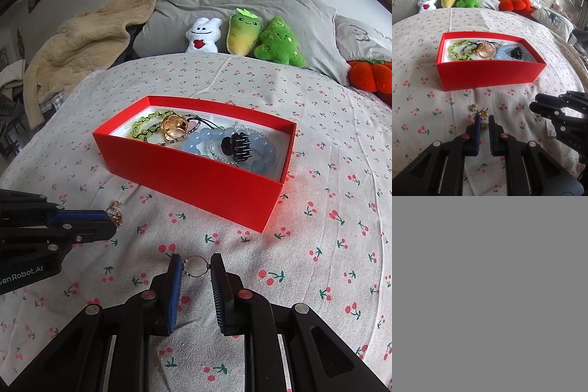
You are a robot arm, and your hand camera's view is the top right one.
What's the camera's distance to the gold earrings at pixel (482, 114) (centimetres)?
12.7

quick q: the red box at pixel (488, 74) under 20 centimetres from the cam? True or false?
true

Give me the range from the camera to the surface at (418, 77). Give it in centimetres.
12.0

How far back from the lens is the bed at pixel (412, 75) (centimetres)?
11.8

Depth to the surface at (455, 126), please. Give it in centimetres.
11.2

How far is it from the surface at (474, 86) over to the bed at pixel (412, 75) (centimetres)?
11.6

